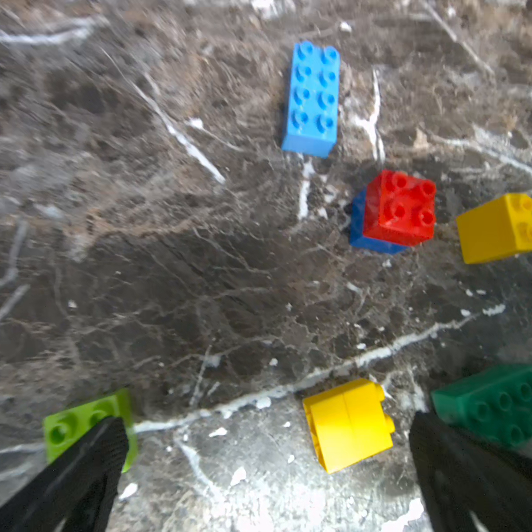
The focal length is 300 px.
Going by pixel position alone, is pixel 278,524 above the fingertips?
No.
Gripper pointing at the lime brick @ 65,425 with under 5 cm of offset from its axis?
No.
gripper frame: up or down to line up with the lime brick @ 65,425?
Down.
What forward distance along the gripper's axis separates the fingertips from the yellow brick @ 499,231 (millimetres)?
104 mm.
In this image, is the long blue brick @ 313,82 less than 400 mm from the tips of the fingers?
Yes.
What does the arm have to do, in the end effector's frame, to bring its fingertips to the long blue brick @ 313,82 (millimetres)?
Right 33 mm, up 96 mm, forward 158 mm.
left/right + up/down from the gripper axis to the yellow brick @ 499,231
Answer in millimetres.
Right 142 mm, up 21 mm.
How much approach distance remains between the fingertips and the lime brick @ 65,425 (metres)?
0.024 m.
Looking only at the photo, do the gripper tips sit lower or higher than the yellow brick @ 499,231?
Lower.
